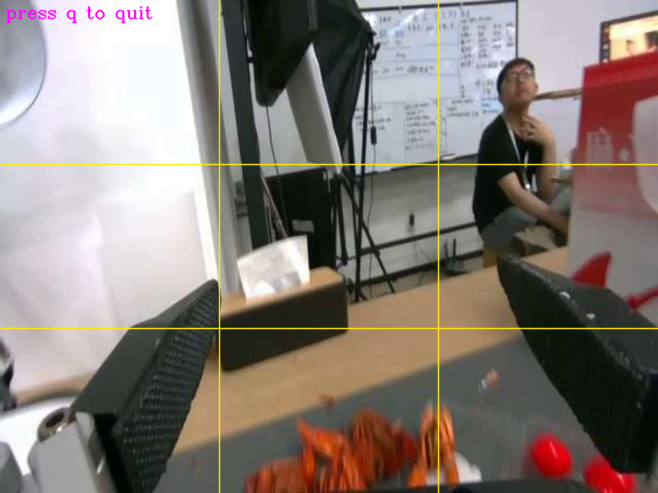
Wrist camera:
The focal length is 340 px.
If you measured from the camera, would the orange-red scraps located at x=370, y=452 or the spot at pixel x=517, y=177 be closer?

The orange-red scraps located at x=370, y=452

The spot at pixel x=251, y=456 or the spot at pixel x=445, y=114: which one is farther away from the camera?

The spot at pixel x=445, y=114

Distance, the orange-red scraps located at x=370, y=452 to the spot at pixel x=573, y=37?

3.50 metres

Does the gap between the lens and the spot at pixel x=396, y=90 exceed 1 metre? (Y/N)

Y

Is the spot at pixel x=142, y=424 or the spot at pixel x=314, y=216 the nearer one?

The spot at pixel x=142, y=424

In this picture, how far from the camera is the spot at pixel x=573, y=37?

2.77 metres

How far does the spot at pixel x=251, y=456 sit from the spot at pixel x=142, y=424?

0.36 metres

